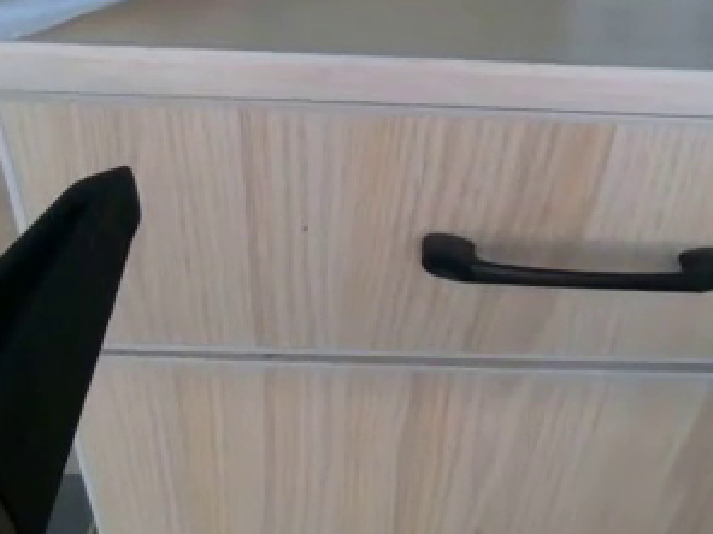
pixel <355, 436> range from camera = 397 mm
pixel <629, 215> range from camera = 305 mm
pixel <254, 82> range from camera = 264 mm
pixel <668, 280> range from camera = 310 mm
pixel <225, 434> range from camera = 393 mm
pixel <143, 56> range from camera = 259 mm
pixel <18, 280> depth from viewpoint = 100 mm
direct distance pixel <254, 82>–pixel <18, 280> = 177 mm
